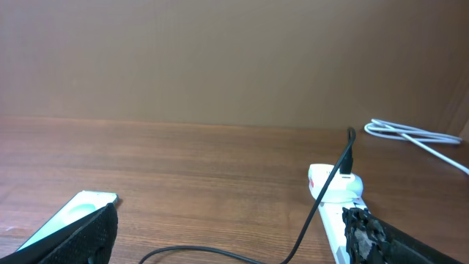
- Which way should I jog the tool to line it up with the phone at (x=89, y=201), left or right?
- Left
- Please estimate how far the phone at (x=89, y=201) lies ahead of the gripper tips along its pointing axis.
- 20.7 centimeters
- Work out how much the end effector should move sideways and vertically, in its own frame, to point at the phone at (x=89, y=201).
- 21.8 centimeters to the left and 17.3 centimeters down
